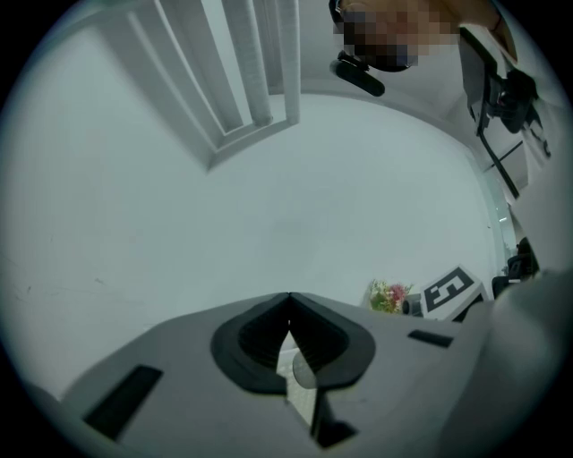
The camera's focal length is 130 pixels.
depth of the spot at (277, 104): 85.0 cm
depth of the spot at (322, 141): 69.8 cm
depth of the spot at (327, 162): 65.4 cm
depth of the spot at (336, 228): 55.7 cm
depth of the spot at (220, 223): 59.9 cm
